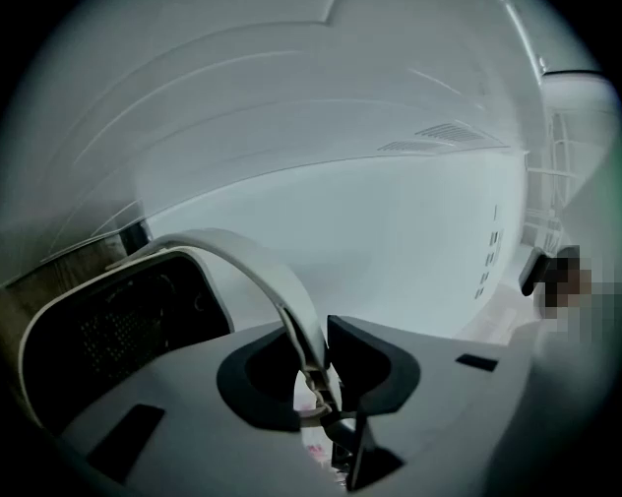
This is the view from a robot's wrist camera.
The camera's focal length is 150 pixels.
**What depth would a depth sensor at the camera report for the point at column 356, row 220?**
About 30.5 cm from the camera.

**how far past the point at column 256, row 214 is the point at column 446, row 275, depth-wise**
The point at column 446, row 275 sits 19.9 cm further back.

**depth from camera for the point at column 402, row 319**
46.0 cm.

